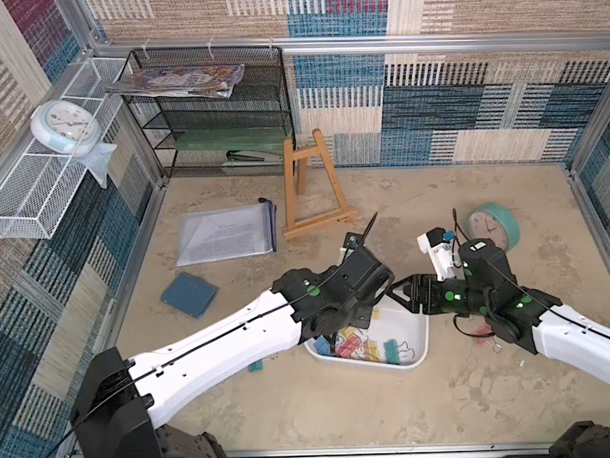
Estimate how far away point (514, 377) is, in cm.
86.7
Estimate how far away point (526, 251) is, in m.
1.042
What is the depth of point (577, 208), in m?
1.146
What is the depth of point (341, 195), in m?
1.051
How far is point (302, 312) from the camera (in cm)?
51.4
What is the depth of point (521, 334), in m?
0.609
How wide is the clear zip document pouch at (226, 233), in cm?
16.0
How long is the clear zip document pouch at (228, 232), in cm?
24.3
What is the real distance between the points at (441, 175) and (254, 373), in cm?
70.7
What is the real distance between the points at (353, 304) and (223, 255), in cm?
53.8
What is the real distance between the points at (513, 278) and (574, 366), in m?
0.145
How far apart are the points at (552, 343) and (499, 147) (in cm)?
75.9
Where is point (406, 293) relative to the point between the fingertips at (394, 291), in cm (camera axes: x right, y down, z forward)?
2.5, 0.7, 1.6
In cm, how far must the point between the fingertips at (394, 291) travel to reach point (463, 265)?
18.6
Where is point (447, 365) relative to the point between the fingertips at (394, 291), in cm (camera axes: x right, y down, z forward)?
11.5, 16.2, 6.9
